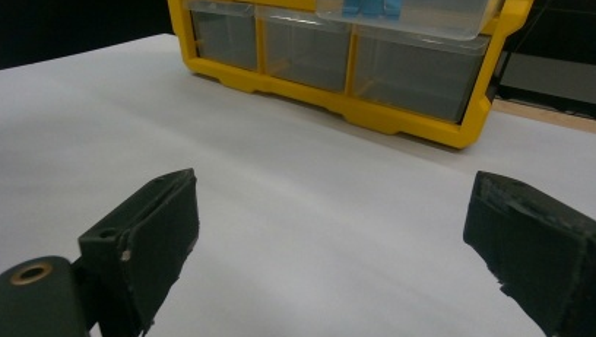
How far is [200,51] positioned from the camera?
0.45 m

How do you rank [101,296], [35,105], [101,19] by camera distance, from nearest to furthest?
[101,296] < [35,105] < [101,19]

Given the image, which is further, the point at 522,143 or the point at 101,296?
the point at 522,143

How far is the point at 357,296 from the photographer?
184 millimetres

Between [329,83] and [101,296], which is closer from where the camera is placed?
[101,296]

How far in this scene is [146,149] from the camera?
12.19 inches

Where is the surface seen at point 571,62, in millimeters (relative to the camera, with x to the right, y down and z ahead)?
(952, -371, 1093)

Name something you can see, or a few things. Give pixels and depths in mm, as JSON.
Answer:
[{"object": "cabinet", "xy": [419, 124], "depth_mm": 307}]

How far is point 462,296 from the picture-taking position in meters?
0.18

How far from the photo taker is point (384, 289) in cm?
18.7

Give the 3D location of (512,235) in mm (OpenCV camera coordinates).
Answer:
(53, 17, 78)

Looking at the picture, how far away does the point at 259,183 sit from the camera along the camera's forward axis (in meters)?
0.27

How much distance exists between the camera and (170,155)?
0.990 ft

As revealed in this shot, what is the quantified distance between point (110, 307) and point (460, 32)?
0.22m

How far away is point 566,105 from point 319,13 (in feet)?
3.60

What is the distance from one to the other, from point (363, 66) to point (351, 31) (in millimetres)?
37

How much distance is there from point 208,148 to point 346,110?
15.2 cm

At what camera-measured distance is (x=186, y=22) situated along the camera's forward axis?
427 mm
